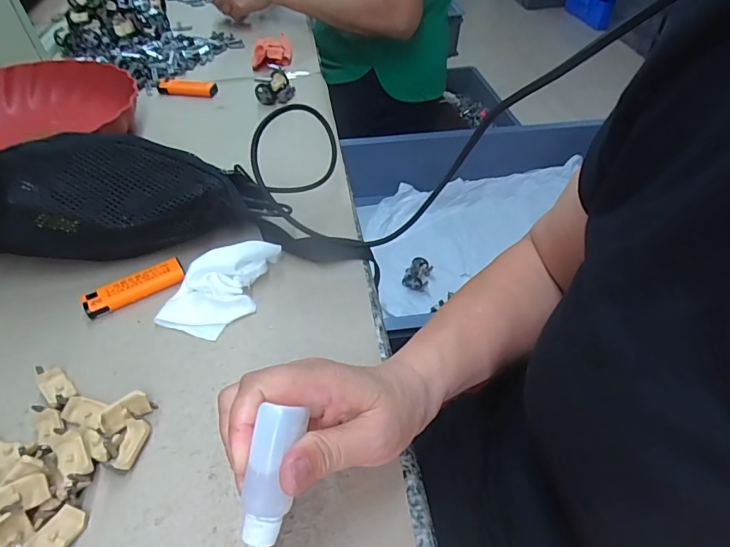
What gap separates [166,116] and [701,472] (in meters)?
0.68

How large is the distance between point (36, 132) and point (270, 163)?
1.087ft

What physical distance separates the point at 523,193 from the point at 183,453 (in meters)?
0.74

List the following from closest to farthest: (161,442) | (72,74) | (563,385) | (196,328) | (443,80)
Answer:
(563,385), (161,442), (196,328), (72,74), (443,80)

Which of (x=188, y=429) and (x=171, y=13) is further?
(x=171, y=13)

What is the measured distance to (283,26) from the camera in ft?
2.73

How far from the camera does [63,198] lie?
0.36m

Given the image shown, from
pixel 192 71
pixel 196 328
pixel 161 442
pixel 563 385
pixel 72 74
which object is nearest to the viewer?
pixel 563 385

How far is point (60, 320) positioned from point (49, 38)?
2.217 ft

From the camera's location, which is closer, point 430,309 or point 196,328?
point 196,328

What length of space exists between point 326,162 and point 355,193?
0.820 ft

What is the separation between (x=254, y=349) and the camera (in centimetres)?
34.5

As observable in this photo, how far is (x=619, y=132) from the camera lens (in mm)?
211

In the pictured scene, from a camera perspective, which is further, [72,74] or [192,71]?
[192,71]

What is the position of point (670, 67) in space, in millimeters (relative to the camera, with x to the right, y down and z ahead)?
(131, -88, 192)

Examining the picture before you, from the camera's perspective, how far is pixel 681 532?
162 mm

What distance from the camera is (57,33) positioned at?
0.77 metres

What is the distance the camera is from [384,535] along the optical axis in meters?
0.26

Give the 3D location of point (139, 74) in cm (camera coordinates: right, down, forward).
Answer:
(-33.7, -29.7, 67.5)

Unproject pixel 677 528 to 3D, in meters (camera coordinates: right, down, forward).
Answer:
(0.115, 0.094, 0.163)

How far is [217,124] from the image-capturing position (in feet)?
2.07

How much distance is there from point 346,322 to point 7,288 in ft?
1.00

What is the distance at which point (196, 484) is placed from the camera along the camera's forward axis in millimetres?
278
